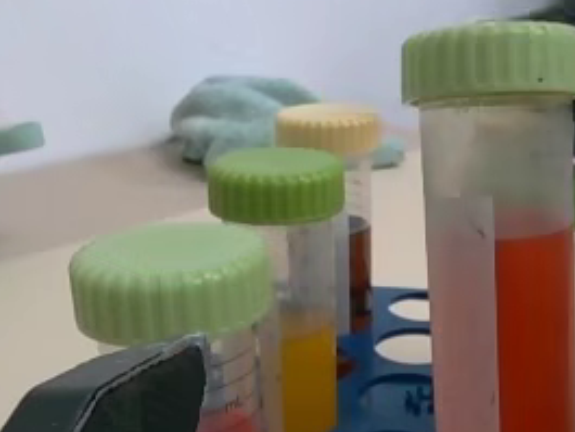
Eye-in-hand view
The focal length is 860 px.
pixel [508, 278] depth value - 15 cm
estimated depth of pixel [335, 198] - 21 cm
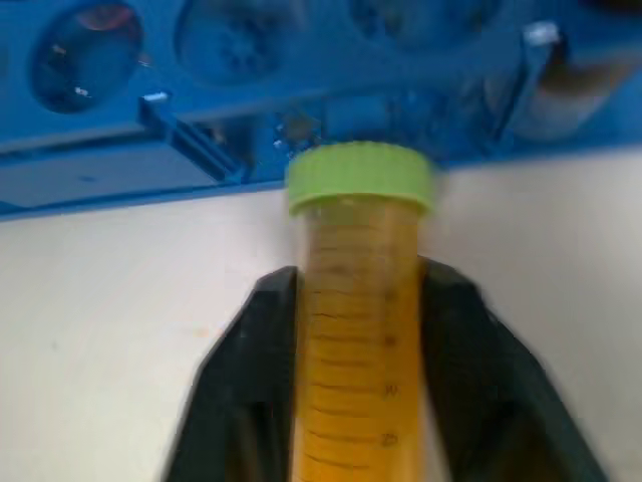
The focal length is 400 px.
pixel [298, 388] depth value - 8 cm
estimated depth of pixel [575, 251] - 10 cm
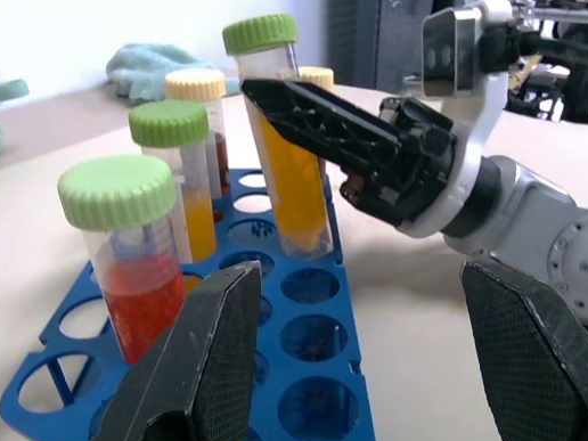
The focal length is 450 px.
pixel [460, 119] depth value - 22 cm
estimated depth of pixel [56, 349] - 18 cm
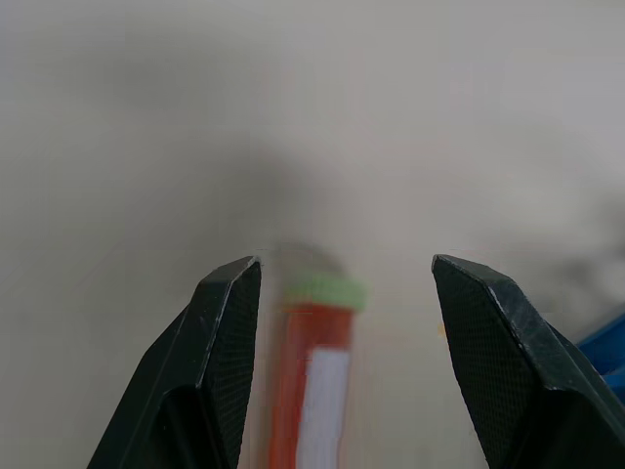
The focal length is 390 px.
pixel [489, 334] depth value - 7 cm
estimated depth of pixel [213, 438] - 6 cm
